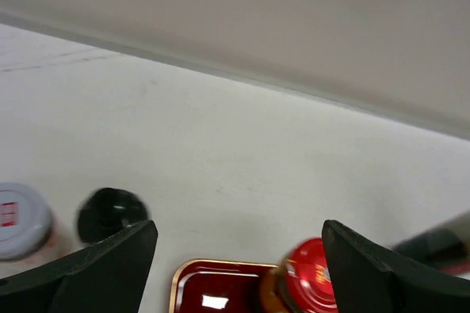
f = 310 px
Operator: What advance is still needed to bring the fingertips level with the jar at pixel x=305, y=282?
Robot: 1.6 cm.
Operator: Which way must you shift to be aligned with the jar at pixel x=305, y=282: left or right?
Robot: Right.
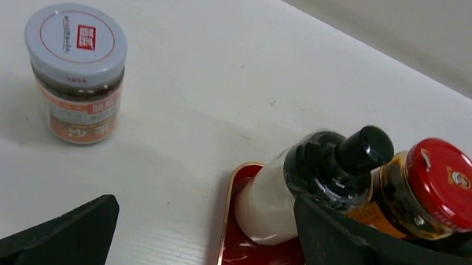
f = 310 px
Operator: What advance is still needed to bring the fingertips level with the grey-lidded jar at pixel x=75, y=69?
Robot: 8.3 cm.
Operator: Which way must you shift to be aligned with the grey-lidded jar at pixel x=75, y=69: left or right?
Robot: Left.
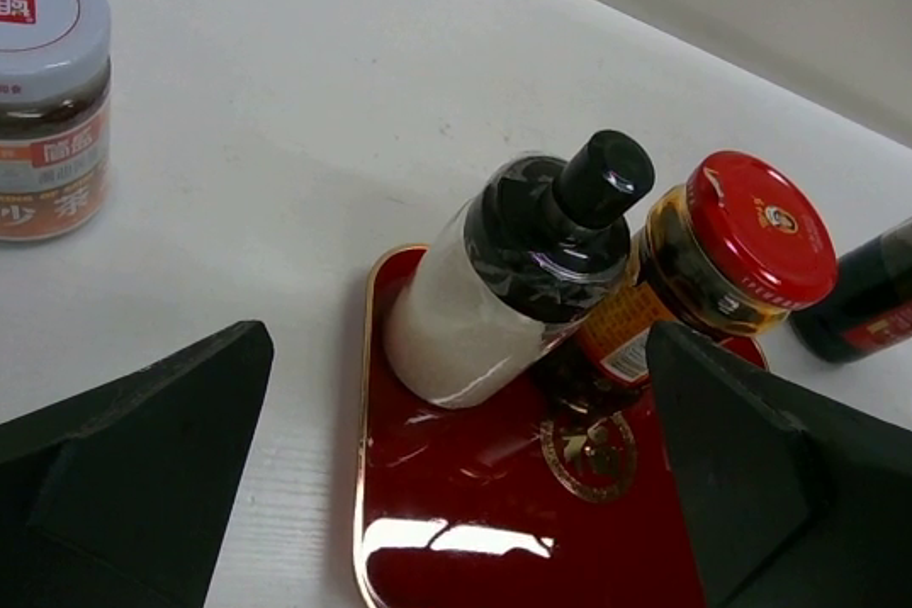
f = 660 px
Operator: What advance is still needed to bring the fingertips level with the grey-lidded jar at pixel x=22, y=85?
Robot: 7.9 cm.
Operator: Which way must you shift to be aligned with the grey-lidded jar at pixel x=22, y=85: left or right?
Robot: Left.
